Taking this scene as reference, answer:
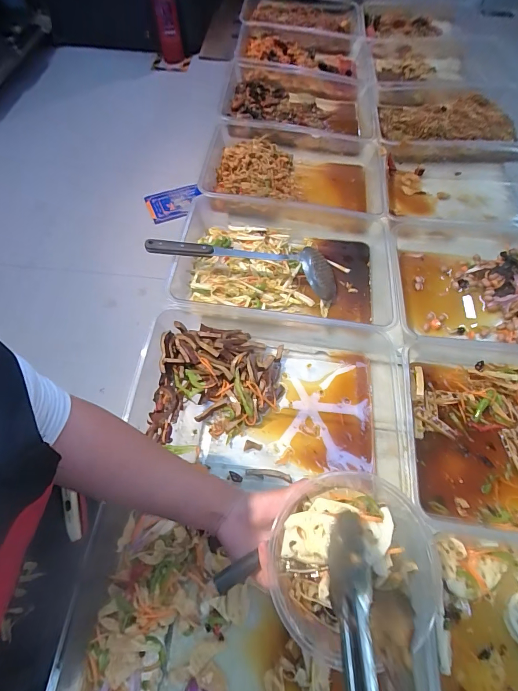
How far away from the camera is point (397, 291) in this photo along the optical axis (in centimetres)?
68.0

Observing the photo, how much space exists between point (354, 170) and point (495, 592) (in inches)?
38.88

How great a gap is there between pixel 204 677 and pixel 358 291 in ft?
2.199

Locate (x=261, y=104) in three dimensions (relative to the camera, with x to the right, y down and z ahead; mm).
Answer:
(8, -772, 1128)

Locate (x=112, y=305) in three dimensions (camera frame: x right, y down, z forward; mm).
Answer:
(-726, -196, 1738)

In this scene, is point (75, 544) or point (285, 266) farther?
point (285, 266)

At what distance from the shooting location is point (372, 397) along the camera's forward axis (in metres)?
0.625

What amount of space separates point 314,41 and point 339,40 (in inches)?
6.28

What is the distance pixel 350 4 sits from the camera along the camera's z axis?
2.095 meters

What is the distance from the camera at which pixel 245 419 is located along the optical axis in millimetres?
581

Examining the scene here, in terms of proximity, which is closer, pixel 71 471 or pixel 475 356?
pixel 71 471

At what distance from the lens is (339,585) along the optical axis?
24.0 centimetres

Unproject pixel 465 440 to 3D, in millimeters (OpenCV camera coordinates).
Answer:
(347, 159, 590)

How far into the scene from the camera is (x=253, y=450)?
566mm

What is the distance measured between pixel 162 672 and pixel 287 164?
1.042 m

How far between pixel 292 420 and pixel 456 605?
32.6 centimetres

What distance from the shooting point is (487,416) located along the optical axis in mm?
608

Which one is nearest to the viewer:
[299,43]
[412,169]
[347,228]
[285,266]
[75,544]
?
[75,544]

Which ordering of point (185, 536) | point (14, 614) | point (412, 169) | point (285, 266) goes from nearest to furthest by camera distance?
point (14, 614) < point (185, 536) < point (285, 266) < point (412, 169)

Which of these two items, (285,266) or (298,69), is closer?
(285,266)

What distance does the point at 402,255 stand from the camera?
0.815 meters

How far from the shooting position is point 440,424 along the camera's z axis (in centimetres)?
59.1

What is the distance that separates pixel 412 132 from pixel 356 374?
3.039 ft
